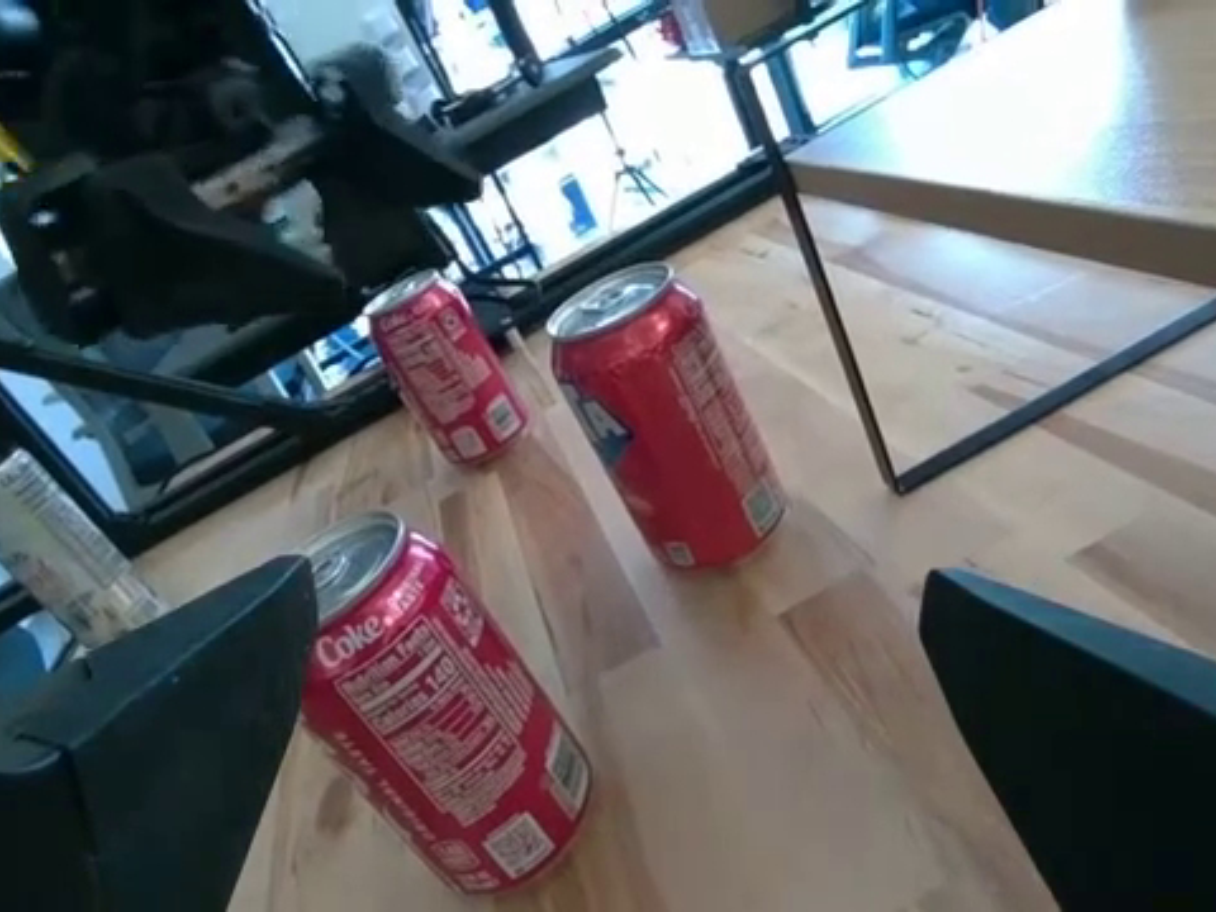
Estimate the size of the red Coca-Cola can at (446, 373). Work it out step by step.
Actual span ≈ 12.7 cm
Opposite edges: (397, 283), (493, 456)
Span in the image = √((493 - 397)² + (456 - 283)²) = 198 px
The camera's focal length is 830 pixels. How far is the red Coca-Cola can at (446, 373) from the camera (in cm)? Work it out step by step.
Depth = focal length × actual span / span in the image = 830 × 12.7 / 198 = 53.2 cm
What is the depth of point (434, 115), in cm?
122.9
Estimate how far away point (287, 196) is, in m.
0.337
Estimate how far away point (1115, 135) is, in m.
0.179
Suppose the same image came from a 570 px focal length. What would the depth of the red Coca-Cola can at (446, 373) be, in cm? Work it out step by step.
Depth = focal length × actual span / span in the image = 570 × 12.7 / 198 = 36.6 cm
